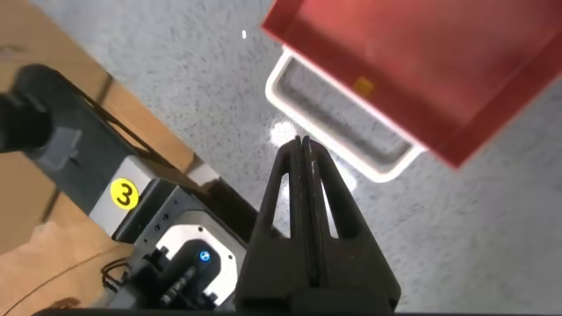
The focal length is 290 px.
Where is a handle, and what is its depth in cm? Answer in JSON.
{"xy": [354, 154], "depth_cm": 27.6}
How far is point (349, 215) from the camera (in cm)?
8.6
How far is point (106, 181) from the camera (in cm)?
43.4
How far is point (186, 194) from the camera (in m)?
0.436
